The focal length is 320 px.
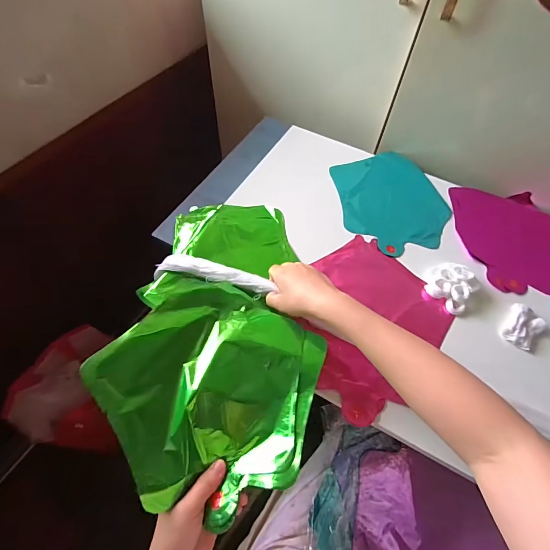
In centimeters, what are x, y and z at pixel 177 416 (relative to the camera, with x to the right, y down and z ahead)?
(-10.5, 15.3, 35.1)

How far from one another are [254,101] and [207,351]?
724 mm

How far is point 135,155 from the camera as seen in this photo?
928mm

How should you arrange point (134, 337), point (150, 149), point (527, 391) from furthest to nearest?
point (150, 149), point (527, 391), point (134, 337)

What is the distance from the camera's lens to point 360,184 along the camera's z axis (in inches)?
24.45

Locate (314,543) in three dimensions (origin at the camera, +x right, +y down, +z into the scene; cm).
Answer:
(5.3, 36.0, 43.3)

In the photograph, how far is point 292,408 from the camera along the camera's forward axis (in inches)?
14.06

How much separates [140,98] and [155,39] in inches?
5.83

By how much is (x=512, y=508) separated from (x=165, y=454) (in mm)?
310

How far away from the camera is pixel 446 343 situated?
464 mm

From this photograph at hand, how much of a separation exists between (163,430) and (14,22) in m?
0.716

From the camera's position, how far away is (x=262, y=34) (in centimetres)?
74.6

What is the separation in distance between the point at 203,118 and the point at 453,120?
2.356ft

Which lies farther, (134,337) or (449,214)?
(449,214)

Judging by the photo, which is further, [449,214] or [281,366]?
[449,214]

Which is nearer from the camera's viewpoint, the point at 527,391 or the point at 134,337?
the point at 134,337

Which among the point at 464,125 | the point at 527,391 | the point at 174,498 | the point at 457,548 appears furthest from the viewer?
the point at 464,125

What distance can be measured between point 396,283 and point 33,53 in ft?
2.555

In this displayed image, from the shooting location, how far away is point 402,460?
45.0 centimetres

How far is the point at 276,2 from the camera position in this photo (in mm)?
692

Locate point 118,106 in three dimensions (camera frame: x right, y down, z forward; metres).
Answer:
(-0.411, -0.444, 0.849)

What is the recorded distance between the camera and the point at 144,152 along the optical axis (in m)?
0.946

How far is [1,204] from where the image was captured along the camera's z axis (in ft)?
2.295
